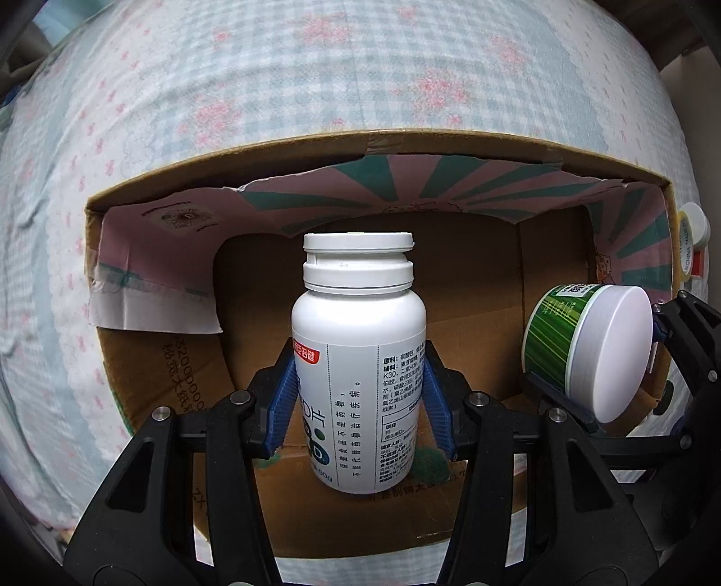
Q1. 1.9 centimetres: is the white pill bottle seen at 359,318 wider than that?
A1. yes

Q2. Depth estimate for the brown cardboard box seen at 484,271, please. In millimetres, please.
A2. 174 millimetres

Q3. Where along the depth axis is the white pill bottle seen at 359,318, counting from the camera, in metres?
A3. 0.081 metres

